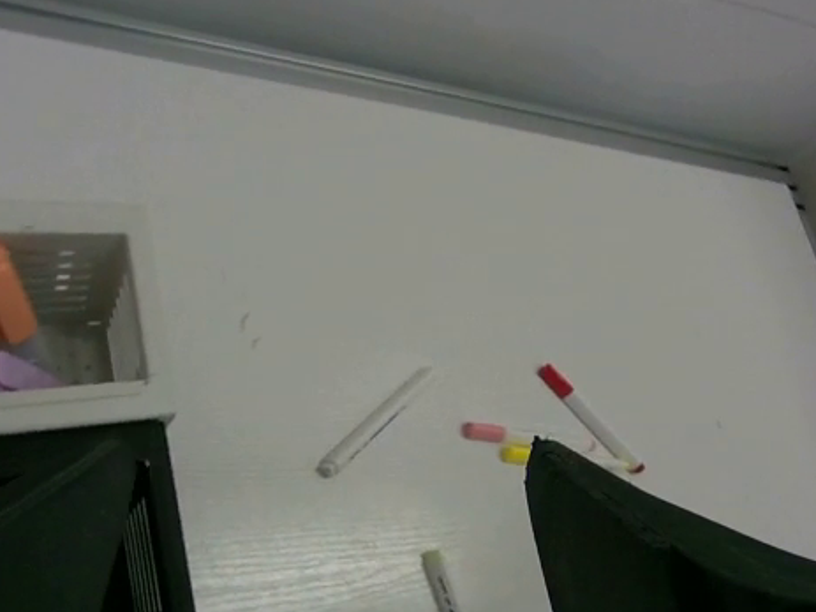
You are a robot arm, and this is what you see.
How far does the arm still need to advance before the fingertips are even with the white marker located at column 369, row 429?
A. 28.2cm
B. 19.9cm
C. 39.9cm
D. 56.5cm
B
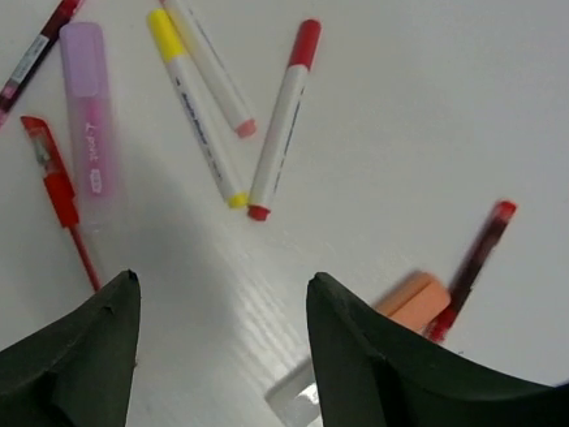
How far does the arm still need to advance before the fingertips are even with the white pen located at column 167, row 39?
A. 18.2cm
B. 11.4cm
A
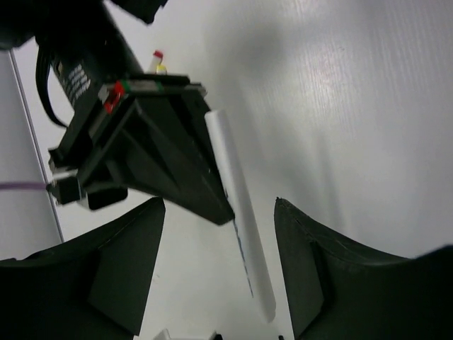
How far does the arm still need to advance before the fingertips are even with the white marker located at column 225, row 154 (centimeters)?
1.9cm
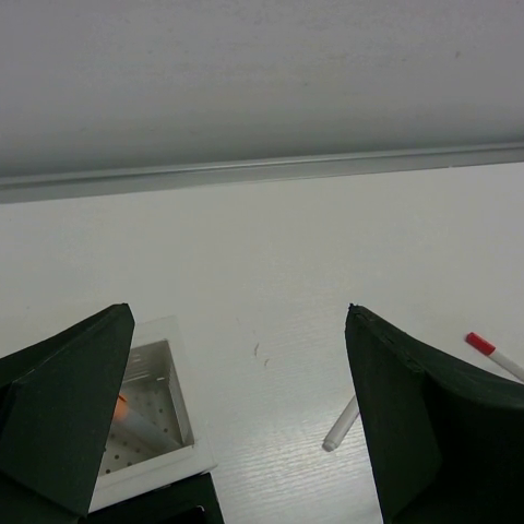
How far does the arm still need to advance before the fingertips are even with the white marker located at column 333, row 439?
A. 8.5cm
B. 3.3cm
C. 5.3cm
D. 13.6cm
C
